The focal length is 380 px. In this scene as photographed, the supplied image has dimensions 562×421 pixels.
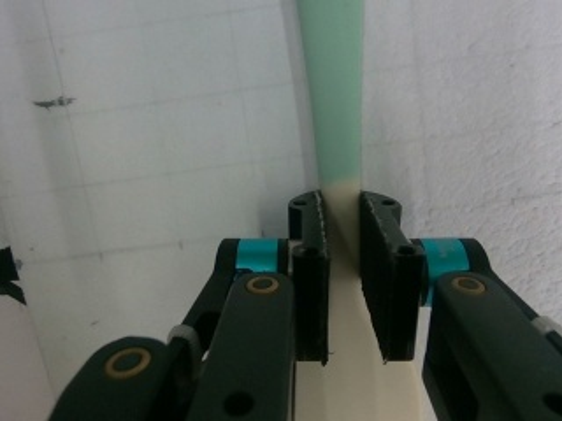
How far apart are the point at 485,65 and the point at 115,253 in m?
0.119

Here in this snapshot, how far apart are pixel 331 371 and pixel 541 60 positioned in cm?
10.4

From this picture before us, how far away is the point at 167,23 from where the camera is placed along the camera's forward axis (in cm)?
10.5

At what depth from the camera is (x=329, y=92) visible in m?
0.106

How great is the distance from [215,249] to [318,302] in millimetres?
51

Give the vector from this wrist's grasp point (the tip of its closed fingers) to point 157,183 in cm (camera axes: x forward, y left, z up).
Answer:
(0.0, 5.1, 1.4)

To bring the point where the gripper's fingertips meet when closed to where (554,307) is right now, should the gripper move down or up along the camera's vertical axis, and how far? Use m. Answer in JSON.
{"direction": "down", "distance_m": 0.024}

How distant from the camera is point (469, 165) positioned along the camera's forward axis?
0.106m

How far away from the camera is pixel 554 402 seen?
4.5 cm

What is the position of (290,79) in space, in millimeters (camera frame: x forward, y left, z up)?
(107, -3, 37)

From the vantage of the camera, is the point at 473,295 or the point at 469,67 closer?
the point at 473,295

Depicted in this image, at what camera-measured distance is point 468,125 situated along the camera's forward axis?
0.342 ft

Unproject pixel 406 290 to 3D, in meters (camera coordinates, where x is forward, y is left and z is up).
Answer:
(0.072, -0.024, -0.015)

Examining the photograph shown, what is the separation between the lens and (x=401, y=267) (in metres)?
0.071

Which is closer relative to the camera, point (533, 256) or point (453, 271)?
point (453, 271)

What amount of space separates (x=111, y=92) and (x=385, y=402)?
0.381 feet

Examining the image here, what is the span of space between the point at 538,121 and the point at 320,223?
0.073 metres

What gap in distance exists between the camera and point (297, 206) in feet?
0.295

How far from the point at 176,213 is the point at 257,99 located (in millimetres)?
40

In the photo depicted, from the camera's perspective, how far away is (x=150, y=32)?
10.5 centimetres

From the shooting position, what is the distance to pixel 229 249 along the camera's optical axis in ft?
0.274

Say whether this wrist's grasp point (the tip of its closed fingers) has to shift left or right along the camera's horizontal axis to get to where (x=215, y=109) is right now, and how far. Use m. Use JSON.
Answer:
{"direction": "left", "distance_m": 0.033}

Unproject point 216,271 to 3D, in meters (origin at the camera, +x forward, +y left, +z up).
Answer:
(0.082, 0.013, -0.013)

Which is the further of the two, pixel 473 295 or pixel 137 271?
pixel 137 271

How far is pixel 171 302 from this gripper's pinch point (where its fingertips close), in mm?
54
